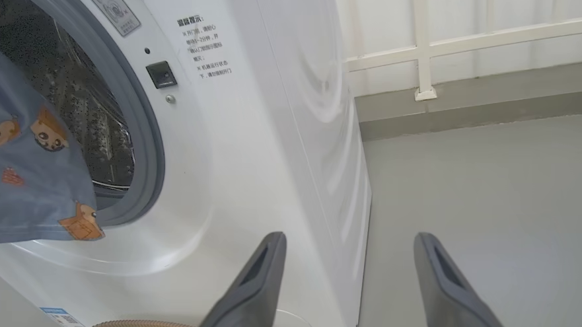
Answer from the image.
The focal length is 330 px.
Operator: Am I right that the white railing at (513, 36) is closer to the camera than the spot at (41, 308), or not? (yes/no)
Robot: no
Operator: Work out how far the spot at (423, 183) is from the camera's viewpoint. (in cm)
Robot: 79.0 cm
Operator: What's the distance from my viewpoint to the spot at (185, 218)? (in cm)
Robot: 41.4 cm
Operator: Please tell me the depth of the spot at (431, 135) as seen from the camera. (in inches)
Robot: 38.1 in
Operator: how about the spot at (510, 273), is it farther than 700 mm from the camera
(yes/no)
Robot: no
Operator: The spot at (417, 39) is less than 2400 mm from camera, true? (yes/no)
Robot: yes
